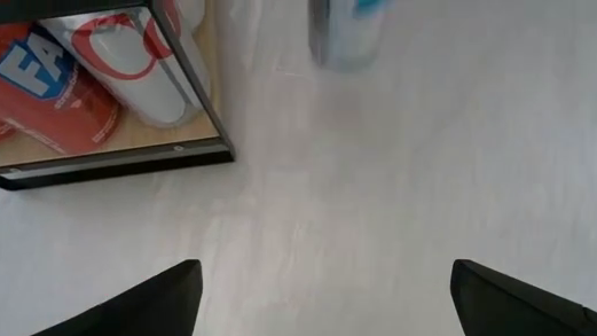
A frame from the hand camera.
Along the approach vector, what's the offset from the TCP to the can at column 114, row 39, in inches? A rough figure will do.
Approximately 4 inches.
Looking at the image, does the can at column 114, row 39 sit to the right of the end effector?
nope
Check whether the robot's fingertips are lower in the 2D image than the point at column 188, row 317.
Nope.
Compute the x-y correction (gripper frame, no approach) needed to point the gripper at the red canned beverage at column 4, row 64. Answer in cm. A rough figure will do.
Move 15 centimeters left and 6 centimeters up.
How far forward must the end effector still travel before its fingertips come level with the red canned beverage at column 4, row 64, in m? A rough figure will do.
About 0.09 meters along the axis.
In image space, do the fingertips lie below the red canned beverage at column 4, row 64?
Yep.
